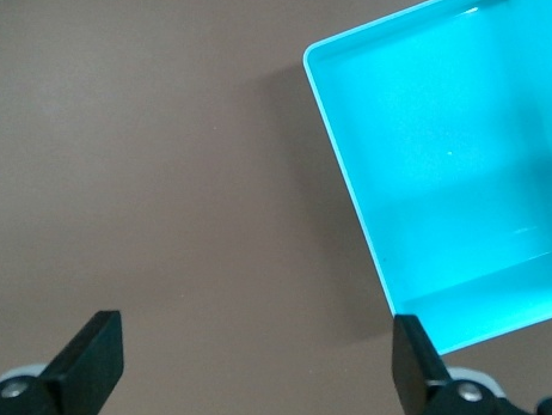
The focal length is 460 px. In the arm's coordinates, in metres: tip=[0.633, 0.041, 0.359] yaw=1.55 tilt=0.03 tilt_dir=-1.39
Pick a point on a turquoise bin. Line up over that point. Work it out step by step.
Turquoise bin: pixel (462, 103)
Going straight down, the gripper lands at: (290, 169)
Offset right in the picture ≈ 0.192 m
Offset up in the picture ≈ 0.073 m
Picture right, in the arm's axes = (cos(yaw), sin(yaw)) = (cos(1.55), sin(1.55)) = (0.021, 1.000)
Picture up, in the arm's axes = (-sin(yaw), cos(yaw)) = (-1.000, 0.021)
Move = offset right · picture right + offset up · picture up = 0.192 · (0.021, 1.000) + 0.073 · (-1.000, 0.021) = (-0.069, 0.194) m
Target = tip + move = (0.633, 0.041) + (-0.069, 0.194) = (0.564, 0.235) m
Length of the move = √((-0.069)² + 0.194²) = 0.206 m
Lined up already (within 0.02 m)? 0.206 ≥ 0.02, so no
